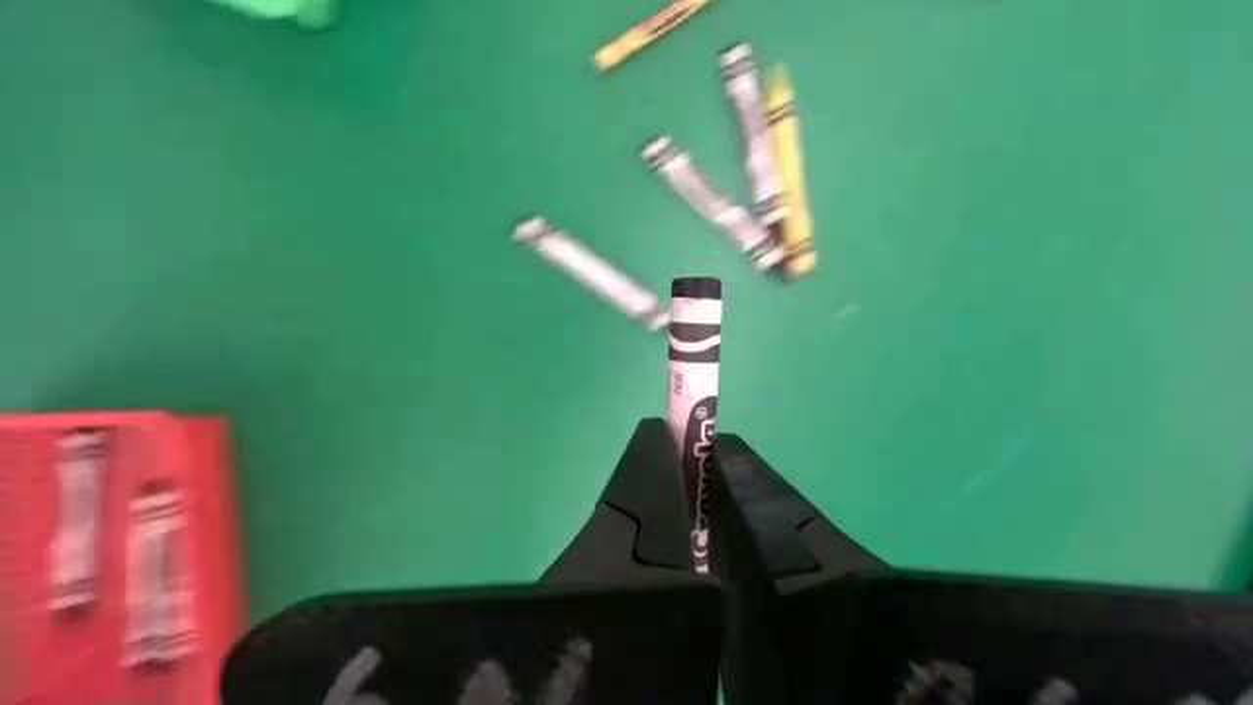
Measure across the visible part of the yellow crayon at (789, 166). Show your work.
Actual size ≈ 9.6 cm
Opposite edges: (778, 67), (801, 275)
Size in pixels = sqrt((801 - 778)^2 + (275 - 67)^2) = 209 px
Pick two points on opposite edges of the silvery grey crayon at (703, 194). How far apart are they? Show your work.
Actual size ≈ 8.1 cm
Opposite edges: (649, 143), (777, 263)
Size in pixels = sqrt((777 - 649)^2 + (263 - 143)^2) = 175 px
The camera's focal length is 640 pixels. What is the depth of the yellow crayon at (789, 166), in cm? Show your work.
Depth = focal length * actual size / size in pixels = 640 * 9.6 / 209 = 29.4 cm
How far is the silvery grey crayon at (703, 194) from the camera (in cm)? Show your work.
Depth = focal length * actual size / size in pixels = 640 * 8.1 / 175 = 29.6 cm
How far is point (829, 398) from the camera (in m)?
0.304
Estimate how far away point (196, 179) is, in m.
0.260
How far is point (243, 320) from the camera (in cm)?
26.6
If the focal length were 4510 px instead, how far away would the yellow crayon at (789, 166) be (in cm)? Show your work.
Depth = focal length * actual size / size in pixels = 4510 * 9.6 / 209 = 207.2 cm
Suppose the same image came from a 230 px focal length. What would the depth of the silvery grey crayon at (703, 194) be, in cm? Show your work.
Depth = focal length * actual size / size in pixels = 230 * 8.1 / 175 = 10.6 cm
